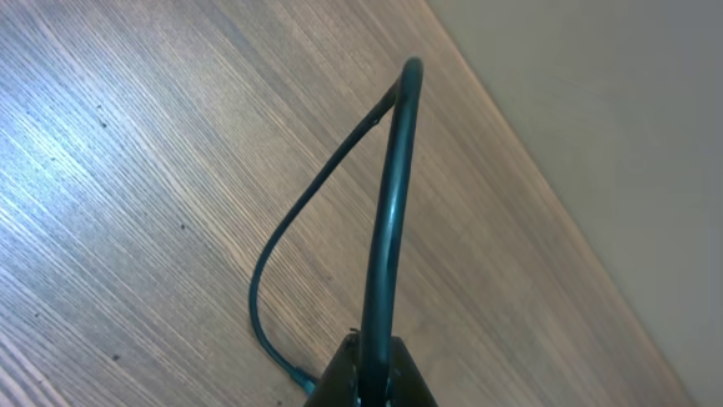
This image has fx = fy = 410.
Along the camera's viewing axis, the spot at column 127, row 235 is 11.0 inches out.
A straight line from the spot at column 663, row 236 to the spot at column 488, row 370 would be 11.2 inches long.
The distance from the camera to the spot at column 663, row 236 is 18.8 inches.
The depth at the spot at column 501, row 287 is 17.4 inches.
The range from the camera to the spot at column 488, row 370 is 15.9 inches.
From the spot at column 427, row 104 to the spot at column 127, row 235 it is 12.7 inches.
